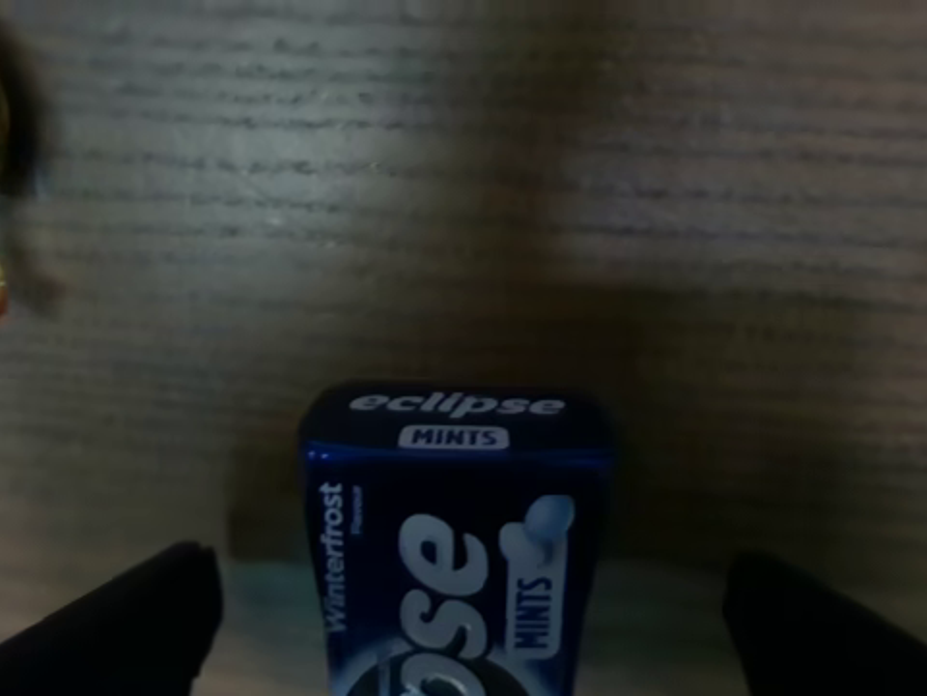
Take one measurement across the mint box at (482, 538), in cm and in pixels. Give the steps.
Physical size ≈ 3.5 cm
Edges: (309, 538), (601, 538)
Size in pixels = 601 - 309 = 292 px
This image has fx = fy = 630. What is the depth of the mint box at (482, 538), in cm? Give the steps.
Depth = focal length × physical size / size in pixels = 630 × 3.5 / 292 = 7.6 cm
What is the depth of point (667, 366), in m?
0.09
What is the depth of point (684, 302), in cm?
8.9
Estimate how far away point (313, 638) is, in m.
0.11
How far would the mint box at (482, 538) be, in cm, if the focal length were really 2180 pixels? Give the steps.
Depth = focal length × physical size / size in pixels = 2180 × 3.5 / 292 = 26.1 cm
